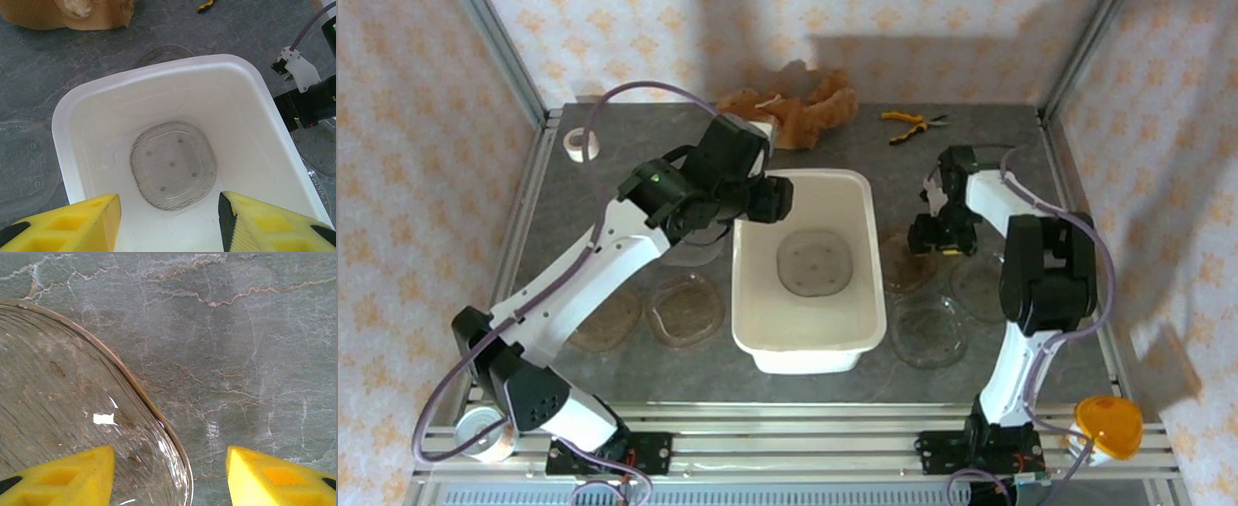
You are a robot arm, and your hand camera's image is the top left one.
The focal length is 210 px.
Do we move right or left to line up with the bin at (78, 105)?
left
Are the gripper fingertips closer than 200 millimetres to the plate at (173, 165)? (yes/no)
No
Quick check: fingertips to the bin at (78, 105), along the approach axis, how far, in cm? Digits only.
11.0
